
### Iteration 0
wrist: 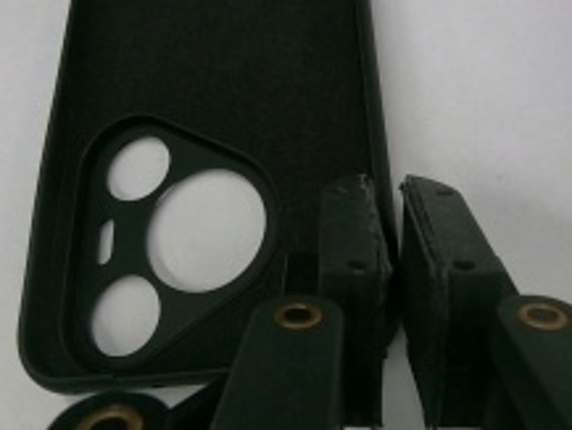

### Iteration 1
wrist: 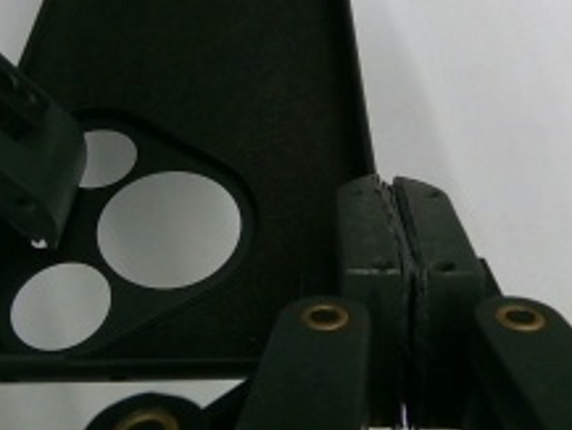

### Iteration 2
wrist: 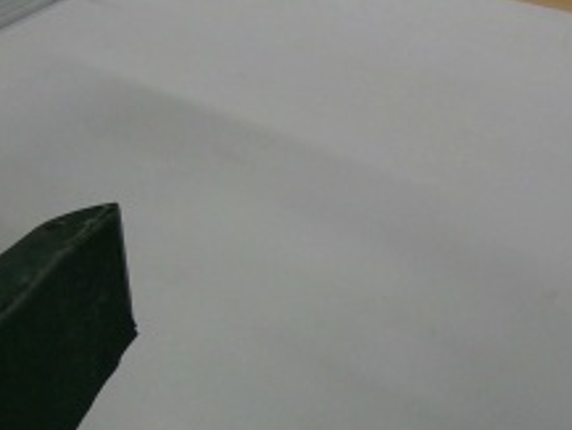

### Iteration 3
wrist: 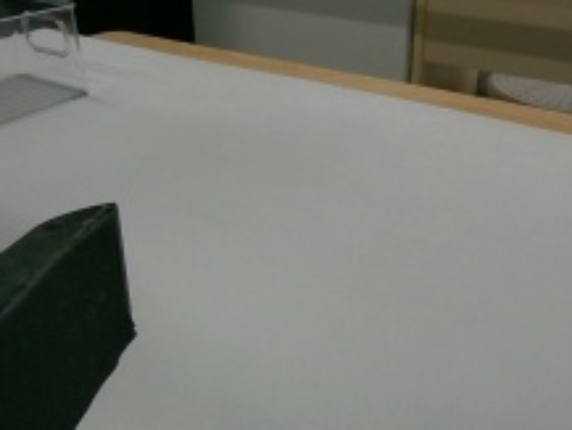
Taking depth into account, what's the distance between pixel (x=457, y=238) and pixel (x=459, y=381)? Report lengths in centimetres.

about 9.4cm

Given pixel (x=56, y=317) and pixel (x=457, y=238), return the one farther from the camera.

pixel (x=457, y=238)

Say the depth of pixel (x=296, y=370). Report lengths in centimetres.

about 22.0cm

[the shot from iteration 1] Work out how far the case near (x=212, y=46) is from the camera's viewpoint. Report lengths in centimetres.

about 12.7cm

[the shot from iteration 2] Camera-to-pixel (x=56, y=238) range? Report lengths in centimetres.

about 8.0cm

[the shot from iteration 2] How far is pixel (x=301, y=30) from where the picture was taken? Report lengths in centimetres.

about 35.2cm

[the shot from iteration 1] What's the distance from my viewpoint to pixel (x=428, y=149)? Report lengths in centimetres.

about 27.6cm

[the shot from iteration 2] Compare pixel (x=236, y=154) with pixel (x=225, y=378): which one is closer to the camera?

pixel (x=225, y=378)

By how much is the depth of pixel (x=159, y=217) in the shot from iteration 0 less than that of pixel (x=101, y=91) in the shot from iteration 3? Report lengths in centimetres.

36.3cm

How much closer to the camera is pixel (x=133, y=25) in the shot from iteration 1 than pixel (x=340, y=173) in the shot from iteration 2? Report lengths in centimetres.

12.6cm

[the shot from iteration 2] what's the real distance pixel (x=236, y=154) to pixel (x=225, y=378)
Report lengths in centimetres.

about 11.5cm

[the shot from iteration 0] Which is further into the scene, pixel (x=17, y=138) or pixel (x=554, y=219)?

pixel (x=17, y=138)

